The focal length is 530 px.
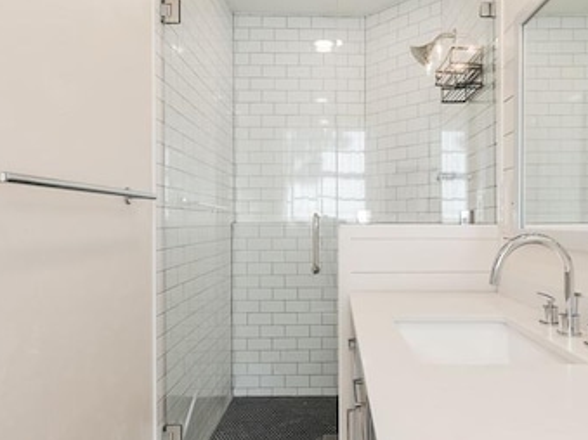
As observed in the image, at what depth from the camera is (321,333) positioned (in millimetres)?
2554

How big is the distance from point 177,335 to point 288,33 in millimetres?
1453

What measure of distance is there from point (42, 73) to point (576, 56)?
136 cm

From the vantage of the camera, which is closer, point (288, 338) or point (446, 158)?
point (446, 158)

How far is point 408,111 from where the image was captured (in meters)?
2.34

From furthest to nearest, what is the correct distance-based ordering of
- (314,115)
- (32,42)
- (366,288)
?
1. (314,115)
2. (366,288)
3. (32,42)

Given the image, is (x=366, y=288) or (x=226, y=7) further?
(x=226, y=7)

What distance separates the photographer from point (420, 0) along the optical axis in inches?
92.6

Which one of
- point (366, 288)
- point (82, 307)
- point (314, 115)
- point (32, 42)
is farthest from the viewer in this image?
point (314, 115)

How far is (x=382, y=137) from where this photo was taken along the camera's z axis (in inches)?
93.4

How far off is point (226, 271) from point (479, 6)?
1705 mm

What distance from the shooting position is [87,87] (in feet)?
4.84

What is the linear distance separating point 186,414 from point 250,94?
4.84ft

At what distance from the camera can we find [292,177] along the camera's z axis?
8.25 ft

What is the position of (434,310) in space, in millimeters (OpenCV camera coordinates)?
(442, 284, 1623)

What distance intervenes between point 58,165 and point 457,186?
1546mm

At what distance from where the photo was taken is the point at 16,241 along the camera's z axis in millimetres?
1153

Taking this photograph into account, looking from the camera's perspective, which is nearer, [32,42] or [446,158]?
[32,42]

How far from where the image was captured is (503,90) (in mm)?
1950

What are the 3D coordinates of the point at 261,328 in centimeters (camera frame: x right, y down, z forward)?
(-16, 56, 278)

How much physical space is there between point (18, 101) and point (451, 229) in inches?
60.1

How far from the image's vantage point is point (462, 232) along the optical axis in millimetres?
2055

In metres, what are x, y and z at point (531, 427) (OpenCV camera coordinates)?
(0.33, 0.28, 0.70)
